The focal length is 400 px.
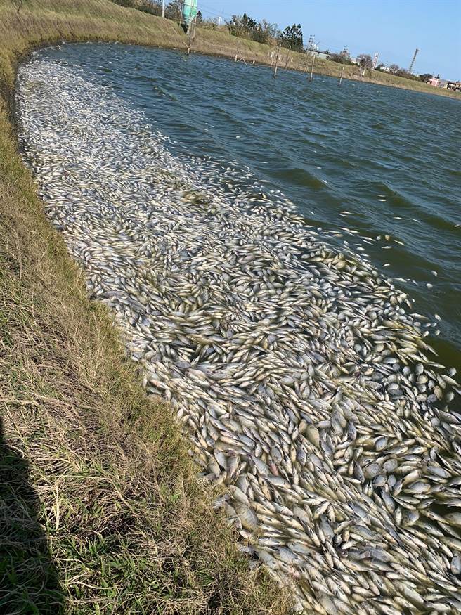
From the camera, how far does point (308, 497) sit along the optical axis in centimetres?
544

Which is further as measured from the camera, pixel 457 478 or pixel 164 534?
pixel 457 478

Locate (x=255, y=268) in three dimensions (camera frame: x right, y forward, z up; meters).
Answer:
(0.64, 10.33, 1.02)

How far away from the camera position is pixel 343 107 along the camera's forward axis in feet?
133

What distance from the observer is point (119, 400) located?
568 cm

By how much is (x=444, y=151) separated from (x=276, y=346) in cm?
2847

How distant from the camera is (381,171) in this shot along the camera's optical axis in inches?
846

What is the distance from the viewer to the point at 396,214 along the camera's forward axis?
16375 mm

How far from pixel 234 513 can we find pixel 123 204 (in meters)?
9.86

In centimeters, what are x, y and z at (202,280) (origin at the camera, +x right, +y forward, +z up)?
(-66, 952, 64)

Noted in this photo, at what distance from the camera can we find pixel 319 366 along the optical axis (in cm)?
762

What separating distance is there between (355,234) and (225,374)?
8.73m

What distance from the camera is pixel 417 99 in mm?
70875

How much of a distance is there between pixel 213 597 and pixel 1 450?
2.70 meters

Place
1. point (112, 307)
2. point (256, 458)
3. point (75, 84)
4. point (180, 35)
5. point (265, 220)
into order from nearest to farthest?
point (256, 458) → point (112, 307) → point (265, 220) → point (75, 84) → point (180, 35)

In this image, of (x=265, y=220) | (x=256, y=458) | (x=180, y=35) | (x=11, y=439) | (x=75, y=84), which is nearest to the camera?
(x=11, y=439)

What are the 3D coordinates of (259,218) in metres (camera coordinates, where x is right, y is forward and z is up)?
(0.95, 13.06, 2.89)

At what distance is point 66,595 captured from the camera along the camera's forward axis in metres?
3.52

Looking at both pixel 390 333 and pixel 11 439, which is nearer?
pixel 11 439

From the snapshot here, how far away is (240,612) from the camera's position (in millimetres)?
3762

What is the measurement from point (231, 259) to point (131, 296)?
3.09 meters

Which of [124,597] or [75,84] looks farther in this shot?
[75,84]

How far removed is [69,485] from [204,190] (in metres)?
12.0
